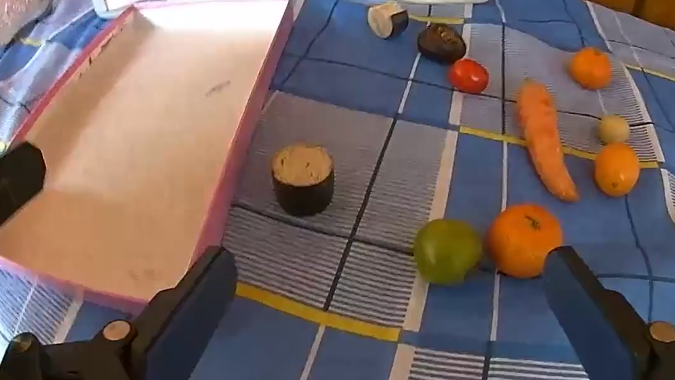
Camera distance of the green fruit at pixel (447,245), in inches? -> 6.9 inches.
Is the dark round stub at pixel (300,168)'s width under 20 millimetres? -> No.
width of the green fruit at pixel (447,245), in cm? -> 3.3 centimetres.
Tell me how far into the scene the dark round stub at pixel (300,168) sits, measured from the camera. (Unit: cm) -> 20.3 centimetres.
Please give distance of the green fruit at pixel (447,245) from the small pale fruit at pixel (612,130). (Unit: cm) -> 17.8 centimetres.
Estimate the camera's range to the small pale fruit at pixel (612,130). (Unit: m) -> 0.262 metres.
